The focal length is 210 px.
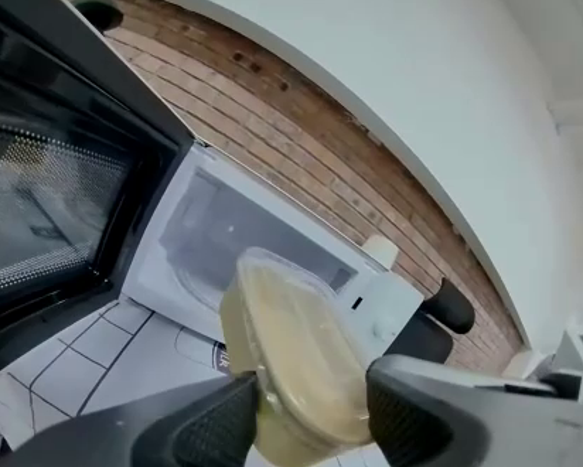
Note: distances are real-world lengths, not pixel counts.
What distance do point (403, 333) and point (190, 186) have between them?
93.3cm

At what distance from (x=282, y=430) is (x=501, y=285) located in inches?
59.38

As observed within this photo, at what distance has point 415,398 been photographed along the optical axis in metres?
0.050

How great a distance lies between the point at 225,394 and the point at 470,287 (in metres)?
1.453

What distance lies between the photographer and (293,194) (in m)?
0.747

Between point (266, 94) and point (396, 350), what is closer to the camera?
point (266, 94)

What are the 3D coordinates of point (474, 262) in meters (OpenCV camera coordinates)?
(1.041, 0.132, 0.969)

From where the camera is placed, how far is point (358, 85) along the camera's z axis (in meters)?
0.602

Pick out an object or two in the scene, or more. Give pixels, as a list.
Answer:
- container (292,368)

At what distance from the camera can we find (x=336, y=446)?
0.066 metres

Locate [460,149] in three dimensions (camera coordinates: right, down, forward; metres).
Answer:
(0.663, -0.363, 0.702)

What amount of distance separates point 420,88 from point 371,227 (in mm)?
560

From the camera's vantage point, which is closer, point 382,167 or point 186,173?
point 186,173

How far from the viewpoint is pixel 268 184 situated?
0.281 m

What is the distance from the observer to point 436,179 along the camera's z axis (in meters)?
0.696

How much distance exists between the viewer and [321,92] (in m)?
0.720

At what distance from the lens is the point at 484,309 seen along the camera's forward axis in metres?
1.062

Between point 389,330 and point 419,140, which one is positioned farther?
point 419,140
